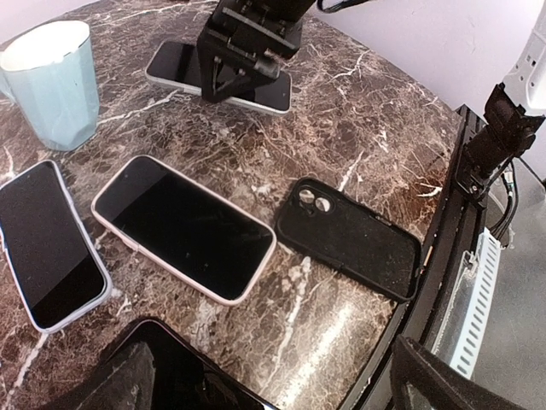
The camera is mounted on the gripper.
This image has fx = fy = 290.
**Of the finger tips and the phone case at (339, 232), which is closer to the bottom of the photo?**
The finger tips.

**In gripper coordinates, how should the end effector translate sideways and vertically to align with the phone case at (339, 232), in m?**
right: 0.066 and down: 0.045

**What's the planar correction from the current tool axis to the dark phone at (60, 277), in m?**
left: 0.160 and down: 0.036

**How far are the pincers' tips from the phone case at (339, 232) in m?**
0.191

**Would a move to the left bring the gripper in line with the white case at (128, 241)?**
Yes.

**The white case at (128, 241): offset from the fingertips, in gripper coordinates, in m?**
left: 0.111, down: 0.024 and forward: 0.119

